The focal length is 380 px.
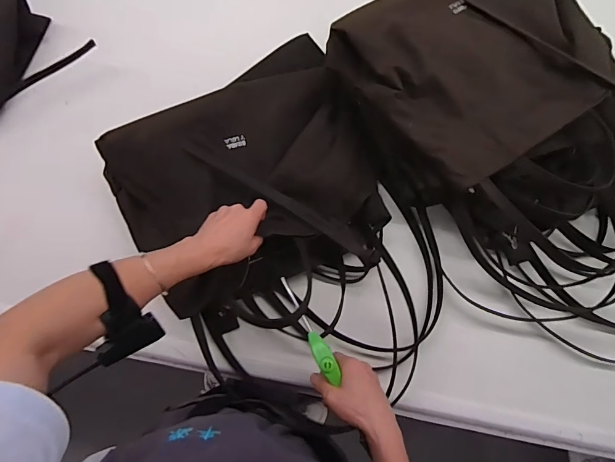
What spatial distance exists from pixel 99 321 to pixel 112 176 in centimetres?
28.0

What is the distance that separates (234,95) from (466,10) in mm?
379

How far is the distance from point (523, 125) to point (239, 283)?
18.85 inches

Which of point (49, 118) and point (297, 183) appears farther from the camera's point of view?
point (49, 118)

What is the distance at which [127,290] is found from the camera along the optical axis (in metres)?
0.40

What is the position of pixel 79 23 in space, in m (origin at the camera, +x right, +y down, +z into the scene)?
(-0.460, -0.419, 0.785)

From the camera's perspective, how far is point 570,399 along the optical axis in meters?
0.56

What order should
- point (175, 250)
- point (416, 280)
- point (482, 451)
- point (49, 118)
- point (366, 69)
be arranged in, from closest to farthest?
1. point (175, 250)
2. point (366, 69)
3. point (416, 280)
4. point (49, 118)
5. point (482, 451)

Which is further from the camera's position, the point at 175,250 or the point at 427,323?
the point at 427,323

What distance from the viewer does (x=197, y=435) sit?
11.48 inches

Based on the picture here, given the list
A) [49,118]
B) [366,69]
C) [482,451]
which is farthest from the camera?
[482,451]

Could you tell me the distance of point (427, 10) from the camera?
544 millimetres

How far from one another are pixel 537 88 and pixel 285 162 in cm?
39.8

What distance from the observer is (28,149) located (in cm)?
70.9

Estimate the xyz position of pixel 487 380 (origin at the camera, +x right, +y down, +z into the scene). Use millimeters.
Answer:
(285, 236, 584)

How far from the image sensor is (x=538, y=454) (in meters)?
1.14

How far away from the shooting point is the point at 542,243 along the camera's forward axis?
0.57 meters

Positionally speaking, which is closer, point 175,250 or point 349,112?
point 175,250

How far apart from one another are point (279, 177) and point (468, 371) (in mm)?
423

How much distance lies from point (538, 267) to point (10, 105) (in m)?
0.94

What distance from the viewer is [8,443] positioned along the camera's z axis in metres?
0.21

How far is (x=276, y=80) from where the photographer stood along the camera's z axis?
61.4cm

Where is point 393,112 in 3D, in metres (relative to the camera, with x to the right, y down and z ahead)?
(0.120, -0.164, 0.517)
